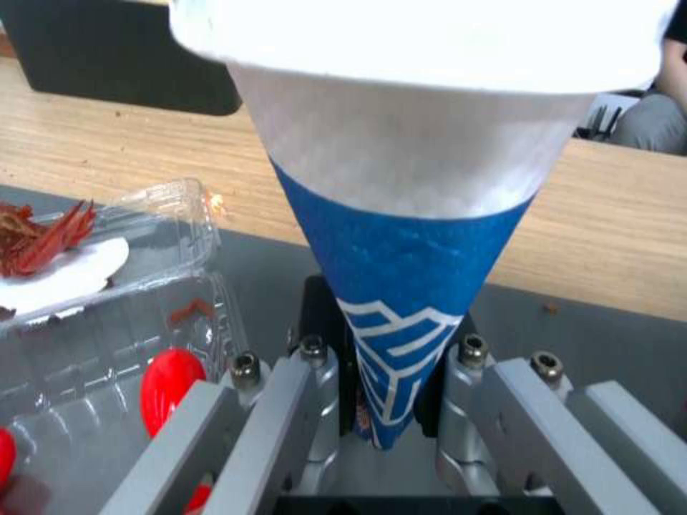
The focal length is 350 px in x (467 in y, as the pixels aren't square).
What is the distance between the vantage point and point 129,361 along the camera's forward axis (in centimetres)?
16.3

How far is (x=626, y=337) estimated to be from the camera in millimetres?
195

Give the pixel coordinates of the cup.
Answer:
(415, 214)

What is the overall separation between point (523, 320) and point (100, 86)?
1.354 feet

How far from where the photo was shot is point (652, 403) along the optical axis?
0.556 feet

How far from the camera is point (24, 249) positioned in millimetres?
185

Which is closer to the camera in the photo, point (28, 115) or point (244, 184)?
point (244, 184)

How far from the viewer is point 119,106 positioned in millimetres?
348

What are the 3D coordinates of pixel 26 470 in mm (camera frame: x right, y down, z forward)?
(-124, 62, 135)

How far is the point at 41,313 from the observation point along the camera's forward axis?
15.1 centimetres

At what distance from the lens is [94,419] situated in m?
0.147

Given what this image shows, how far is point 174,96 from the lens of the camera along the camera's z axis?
347 millimetres

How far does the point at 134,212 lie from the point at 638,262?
34.6cm

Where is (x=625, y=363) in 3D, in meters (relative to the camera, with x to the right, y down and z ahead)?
(0.151, 0.042, 0.184)

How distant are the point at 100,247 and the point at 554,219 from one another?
0.312m

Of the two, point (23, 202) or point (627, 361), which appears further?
point (23, 202)

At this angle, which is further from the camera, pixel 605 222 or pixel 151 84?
pixel 151 84

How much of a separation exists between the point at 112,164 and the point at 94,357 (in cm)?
16.8
